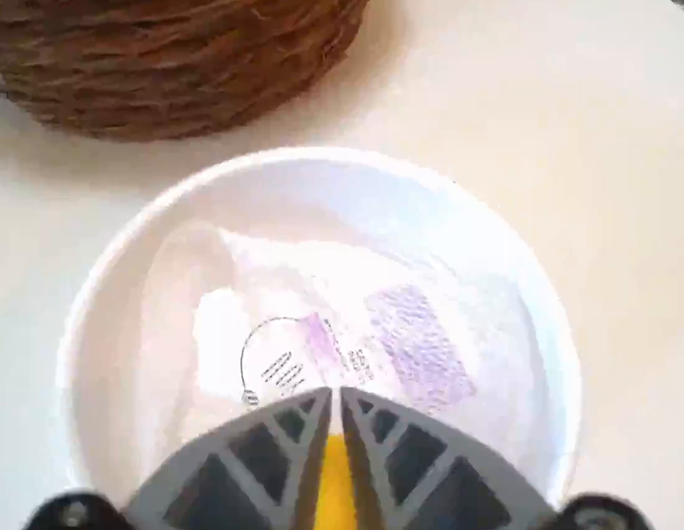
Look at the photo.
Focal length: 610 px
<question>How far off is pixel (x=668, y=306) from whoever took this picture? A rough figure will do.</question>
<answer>23 cm</answer>
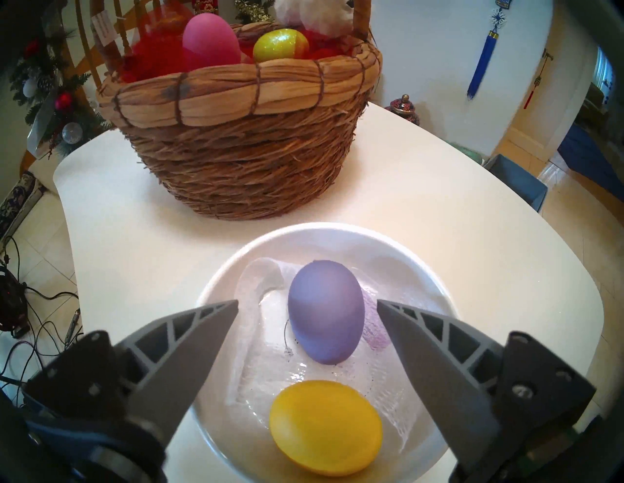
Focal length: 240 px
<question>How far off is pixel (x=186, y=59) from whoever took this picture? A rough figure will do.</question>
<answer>15 cm</answer>
